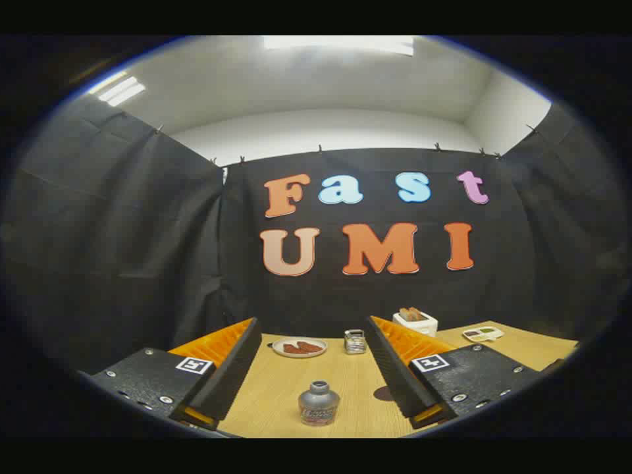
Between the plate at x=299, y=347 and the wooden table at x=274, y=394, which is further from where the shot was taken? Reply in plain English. Ranking the wooden table at x=274, y=394 and the plate at x=299, y=347 by depth, the farther comes out as the plate.
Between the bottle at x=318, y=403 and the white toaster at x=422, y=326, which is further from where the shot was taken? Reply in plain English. Ranking the white toaster at x=422, y=326 and the bottle at x=318, y=403 by depth, the farther comes out as the white toaster.
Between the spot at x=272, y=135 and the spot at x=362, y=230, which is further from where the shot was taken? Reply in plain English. Ranking the spot at x=362, y=230 and the spot at x=272, y=135 by depth, the farther comes out as the spot at x=272, y=135.
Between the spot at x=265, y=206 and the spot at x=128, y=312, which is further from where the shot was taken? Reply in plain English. Ranking the spot at x=128, y=312 and the spot at x=265, y=206 by depth, the farther comes out as the spot at x=265, y=206.
